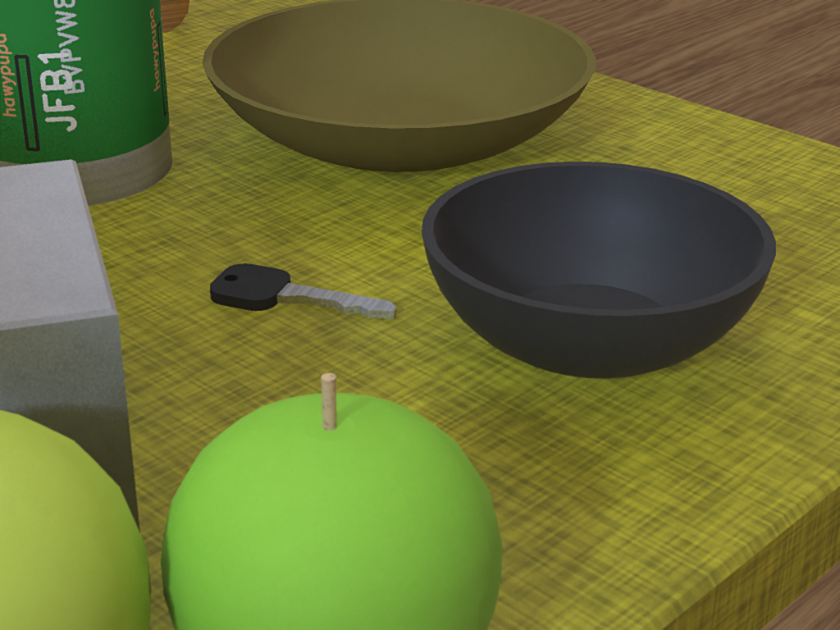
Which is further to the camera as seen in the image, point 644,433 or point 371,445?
point 644,433

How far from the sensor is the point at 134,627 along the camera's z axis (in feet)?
0.821

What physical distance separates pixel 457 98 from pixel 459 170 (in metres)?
0.057

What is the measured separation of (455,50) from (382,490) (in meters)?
0.340

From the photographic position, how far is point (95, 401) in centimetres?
29.6

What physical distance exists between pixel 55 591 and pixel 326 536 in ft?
0.143

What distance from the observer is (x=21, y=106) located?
1.497ft

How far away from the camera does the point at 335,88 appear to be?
55.3cm

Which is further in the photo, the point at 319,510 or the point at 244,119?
the point at 244,119

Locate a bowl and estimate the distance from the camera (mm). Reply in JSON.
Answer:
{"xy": [596, 264], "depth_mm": 425}

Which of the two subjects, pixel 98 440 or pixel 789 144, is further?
pixel 789 144

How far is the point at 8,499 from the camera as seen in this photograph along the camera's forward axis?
237 mm

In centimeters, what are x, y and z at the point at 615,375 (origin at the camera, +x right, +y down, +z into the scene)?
(4.9, 1.5, 37.1)

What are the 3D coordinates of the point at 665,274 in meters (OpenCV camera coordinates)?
(0.069, -0.011, 0.418)

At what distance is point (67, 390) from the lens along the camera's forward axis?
0.961ft

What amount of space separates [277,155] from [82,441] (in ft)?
0.749

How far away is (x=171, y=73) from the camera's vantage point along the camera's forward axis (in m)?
0.583

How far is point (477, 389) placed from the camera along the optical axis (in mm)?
380
